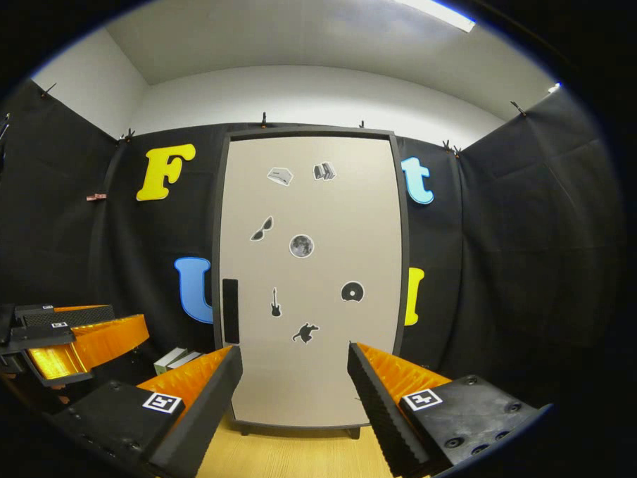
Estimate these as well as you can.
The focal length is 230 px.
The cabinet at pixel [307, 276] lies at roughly 39.8 cm from the camera.
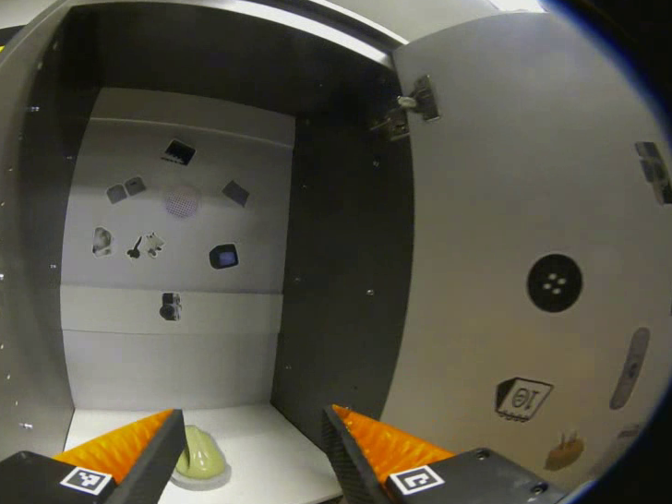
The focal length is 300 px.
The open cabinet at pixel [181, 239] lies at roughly 39.9 cm from the camera.
